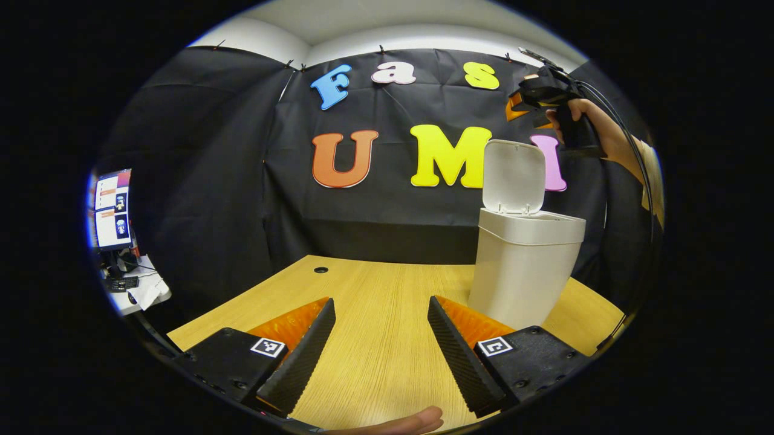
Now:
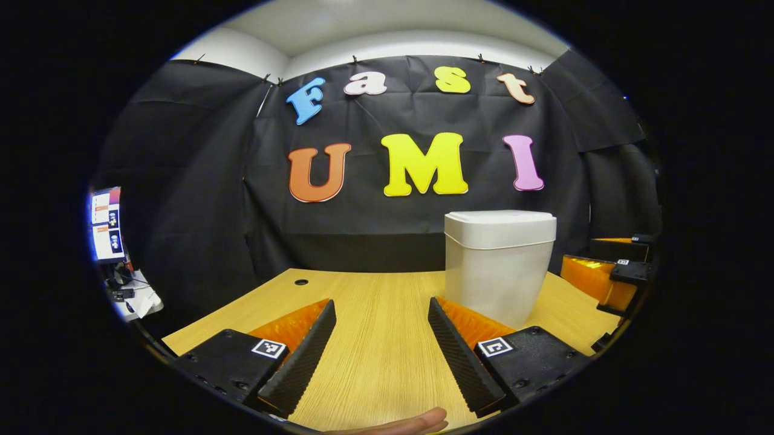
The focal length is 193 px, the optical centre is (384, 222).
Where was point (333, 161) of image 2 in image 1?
[359, 147]
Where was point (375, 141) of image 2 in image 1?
[404, 130]
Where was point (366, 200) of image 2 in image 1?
[392, 189]
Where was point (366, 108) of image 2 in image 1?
[395, 97]
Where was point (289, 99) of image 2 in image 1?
[313, 84]
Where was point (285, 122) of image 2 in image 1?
[309, 107]
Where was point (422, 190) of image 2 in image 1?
[450, 182]
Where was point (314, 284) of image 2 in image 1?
[334, 273]
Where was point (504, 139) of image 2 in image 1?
[531, 138]
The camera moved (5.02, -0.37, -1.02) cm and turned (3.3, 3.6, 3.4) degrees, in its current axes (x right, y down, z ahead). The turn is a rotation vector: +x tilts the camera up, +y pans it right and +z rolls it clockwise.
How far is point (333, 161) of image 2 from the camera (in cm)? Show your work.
Same point in image 1: (359, 147)
Lens distortion: too large to triangulate
Estimated depth ≈ 74.5 cm
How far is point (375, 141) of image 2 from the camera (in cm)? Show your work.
Same point in image 1: (404, 130)
Lens distortion: too large to triangulate
Estimated depth ≈ 74.4 cm
